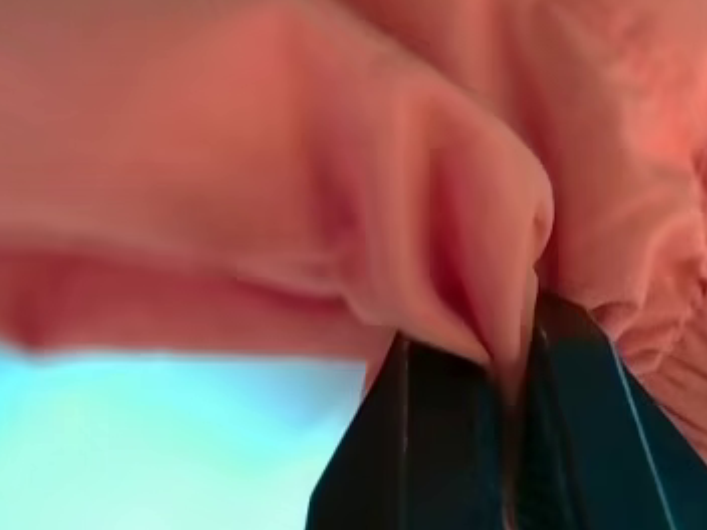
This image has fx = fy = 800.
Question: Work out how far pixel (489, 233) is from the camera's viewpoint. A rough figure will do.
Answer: It's about 7cm away.

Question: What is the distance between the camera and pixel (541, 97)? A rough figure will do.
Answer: That's 9cm.

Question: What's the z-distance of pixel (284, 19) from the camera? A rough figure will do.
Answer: About 8cm from the camera.

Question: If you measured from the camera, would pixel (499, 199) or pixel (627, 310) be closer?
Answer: Closer: pixel (499, 199)

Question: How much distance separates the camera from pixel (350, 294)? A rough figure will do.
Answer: Roughly 8cm.

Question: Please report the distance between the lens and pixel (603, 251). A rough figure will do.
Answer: Close to 9cm.

